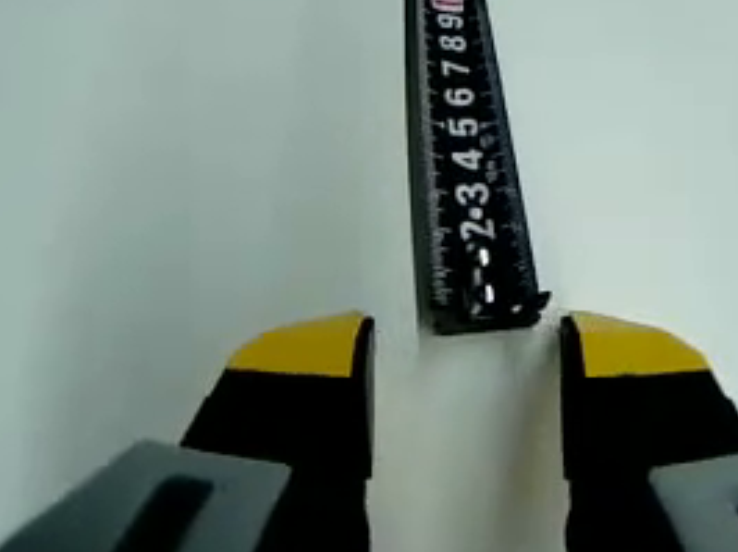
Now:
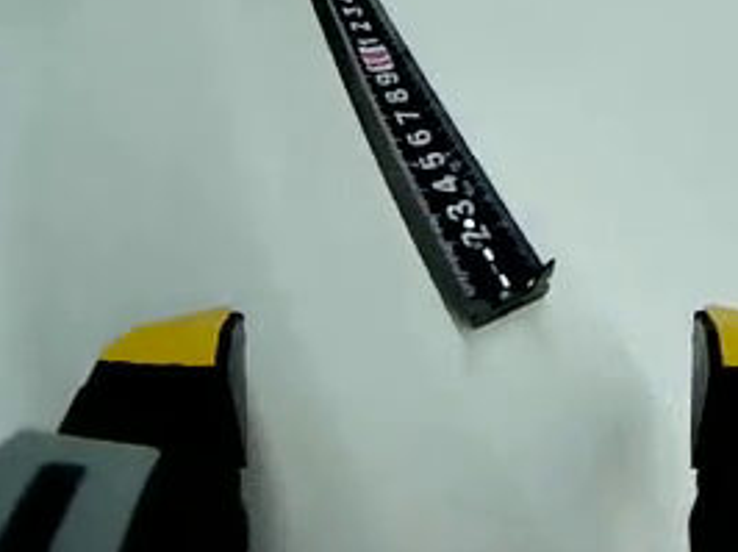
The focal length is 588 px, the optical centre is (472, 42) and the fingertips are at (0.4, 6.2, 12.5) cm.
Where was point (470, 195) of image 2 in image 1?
[490, 180]
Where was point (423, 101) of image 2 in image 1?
[479, 57]
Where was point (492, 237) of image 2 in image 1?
[495, 237]
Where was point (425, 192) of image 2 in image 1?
[440, 161]
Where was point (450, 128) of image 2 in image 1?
[497, 97]
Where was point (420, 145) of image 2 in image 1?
[456, 105]
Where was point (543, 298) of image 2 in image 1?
[525, 329]
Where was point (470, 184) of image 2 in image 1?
[494, 167]
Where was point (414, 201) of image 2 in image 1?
[424, 167]
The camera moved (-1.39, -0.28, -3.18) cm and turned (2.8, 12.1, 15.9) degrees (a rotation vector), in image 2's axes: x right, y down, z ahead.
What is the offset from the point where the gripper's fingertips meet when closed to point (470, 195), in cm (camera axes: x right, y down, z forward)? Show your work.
Match in image 1: (490, 180)
Lens distortion: small
With the camera's turn undone = (490, 180) rotated by (-2.8, -12.1, -15.9) degrees = (408, 219)
Parallax in x = 408 - 470 = -62 px
Pixels from centre = 408 - 472 = -64 px
Depth = (focal length · move right - pixels from centre · move ahead) / parallax = (588 · (-1.39) - (-64) · (-3.18)) / (-62) = (-817.32 - 203.52) / (-62) = -1020.84 / (-62) = 16.5 cm
Right of the camera = (x - centre x) · depth / focal length = (470 - 472) · 16.5 / 588 = -0.1 cm
Down from the camera = (y - centre y) · depth / focal length = (195 - 42) · 16.5 / 588 = 4.3 cm
From the fingertips = (right, down, depth) - fingertips = (-0.1, 4.3, 16.5) - (0.4, 6.2, 12.5) = (-0.5, -1.9, 4.0) cm
Between the fingers? no
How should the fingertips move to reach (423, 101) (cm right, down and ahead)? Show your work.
Match in image 1: (479, 57)
Lens distortion: small
With the camera's turn undone = (479, 57) rotated by (-2.8, -12.1, -15.9) degrees = (363, 101)
Parallax in x = 363 - 423 = -60 px
Pixels from centre = 363 - 472 = -109 px
Depth = (focal length · move right - pixels from centre · move ahead) / parallax = (588 · (-1.39) - (-109) · (-3.18)) / (-60) = (-817.32 - 346.62) / (-60) = -1163.94 / (-60) = 19.4 cm
Right of the camera = (x - centre x) · depth / focal length = (423 - 472) · 19.4 / 588 = -1.6 cm
Down from the camera = (y - centre y) · depth / focal length = (101 - 42) · 19.4 / 588 = 1.9 cm
From the fingertips = (right, down, depth) - fingertips = (-1.6, 1.9, 19.4) - (0.4, 6.2, 12.5) = (-2.0, -4.3, 6.9) cm
Between the fingers? no
